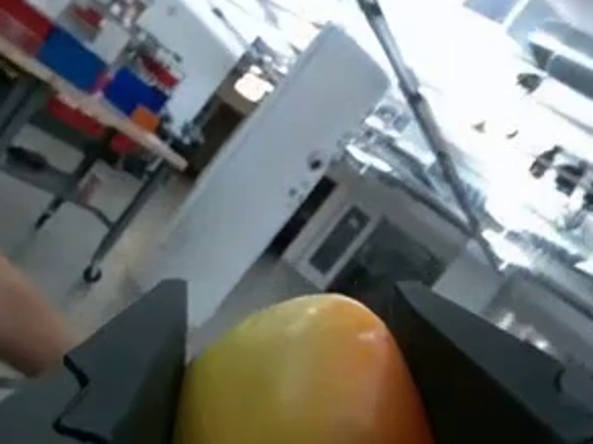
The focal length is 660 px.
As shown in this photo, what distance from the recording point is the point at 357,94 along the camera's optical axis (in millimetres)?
4643

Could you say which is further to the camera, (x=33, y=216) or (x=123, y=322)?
(x=33, y=216)

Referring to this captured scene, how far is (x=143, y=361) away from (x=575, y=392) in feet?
0.151

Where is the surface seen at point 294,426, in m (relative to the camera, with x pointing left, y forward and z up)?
(0.000, 0.080, -0.024)

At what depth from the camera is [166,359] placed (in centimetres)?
8.3

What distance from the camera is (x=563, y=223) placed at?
5124mm

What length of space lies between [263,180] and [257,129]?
355mm

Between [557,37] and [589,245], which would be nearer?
[557,37]

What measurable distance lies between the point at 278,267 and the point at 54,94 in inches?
107.46

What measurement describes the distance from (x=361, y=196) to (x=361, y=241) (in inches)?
14.35

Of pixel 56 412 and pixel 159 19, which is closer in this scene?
pixel 56 412

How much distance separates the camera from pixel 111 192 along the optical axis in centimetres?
479.6

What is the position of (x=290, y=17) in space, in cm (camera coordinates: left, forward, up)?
(5.9, 527.0, 163.4)

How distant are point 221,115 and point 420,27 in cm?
184.2

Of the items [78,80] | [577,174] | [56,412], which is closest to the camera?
[56,412]

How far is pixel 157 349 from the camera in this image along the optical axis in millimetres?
80

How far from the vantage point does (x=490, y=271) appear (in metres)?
5.314

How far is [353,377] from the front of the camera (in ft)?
0.274

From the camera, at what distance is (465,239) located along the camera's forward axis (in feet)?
17.701

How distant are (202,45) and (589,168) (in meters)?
3.044

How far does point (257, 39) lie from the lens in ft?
17.811

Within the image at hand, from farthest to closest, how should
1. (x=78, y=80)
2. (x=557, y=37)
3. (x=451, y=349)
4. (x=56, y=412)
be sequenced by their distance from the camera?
(x=557, y=37) → (x=78, y=80) → (x=451, y=349) → (x=56, y=412)

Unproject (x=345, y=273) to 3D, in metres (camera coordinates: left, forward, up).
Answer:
(-0.377, 5.490, -0.415)
